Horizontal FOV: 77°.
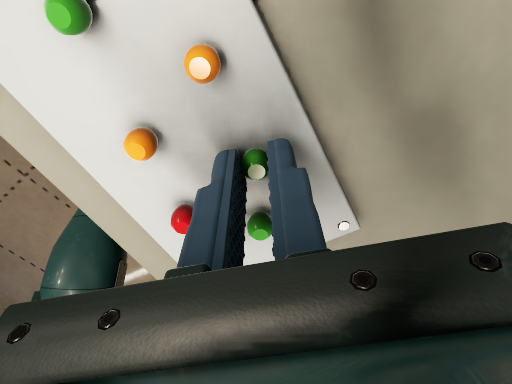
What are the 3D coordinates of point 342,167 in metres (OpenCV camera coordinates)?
(0.046, -0.013, 0.170)

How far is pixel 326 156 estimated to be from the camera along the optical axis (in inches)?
6.21

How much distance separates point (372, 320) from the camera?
0.169 feet

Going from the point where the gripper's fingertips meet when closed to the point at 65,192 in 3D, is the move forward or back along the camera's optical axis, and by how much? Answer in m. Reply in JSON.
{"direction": "forward", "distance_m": 0.027}

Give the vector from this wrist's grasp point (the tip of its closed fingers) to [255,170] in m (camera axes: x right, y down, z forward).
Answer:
(0.000, 0.004, -0.007)

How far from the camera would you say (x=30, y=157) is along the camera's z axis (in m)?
0.166

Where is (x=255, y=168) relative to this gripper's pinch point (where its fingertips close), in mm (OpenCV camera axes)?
(0, 3, -8)

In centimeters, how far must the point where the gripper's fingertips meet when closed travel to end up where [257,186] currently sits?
1.9

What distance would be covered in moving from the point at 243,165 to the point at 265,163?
0.033ft

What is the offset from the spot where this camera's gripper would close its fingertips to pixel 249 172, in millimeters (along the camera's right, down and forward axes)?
(-3, 5, -7)

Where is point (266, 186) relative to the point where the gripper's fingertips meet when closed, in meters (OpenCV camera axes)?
(0.005, 0.011, 0.015)

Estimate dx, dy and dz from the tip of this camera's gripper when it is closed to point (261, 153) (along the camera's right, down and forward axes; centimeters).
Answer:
(0.2, -0.4, -0.6)

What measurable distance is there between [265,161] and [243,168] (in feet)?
0.035

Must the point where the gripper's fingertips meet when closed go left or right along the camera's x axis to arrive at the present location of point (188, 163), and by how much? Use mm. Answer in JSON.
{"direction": "left", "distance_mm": 34}

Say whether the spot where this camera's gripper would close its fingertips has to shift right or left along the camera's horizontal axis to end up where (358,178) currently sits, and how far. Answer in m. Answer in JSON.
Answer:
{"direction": "right", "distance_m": 0.055}

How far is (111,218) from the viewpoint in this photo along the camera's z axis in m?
0.189

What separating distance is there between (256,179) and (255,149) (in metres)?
0.014

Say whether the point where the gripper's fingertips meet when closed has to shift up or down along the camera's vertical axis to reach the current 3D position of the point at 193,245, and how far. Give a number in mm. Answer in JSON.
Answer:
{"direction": "down", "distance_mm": 30}

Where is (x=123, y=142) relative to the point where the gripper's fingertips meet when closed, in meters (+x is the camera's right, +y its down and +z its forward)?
(-0.063, -0.010, 0.001)

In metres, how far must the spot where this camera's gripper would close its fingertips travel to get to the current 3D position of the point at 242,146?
0.011
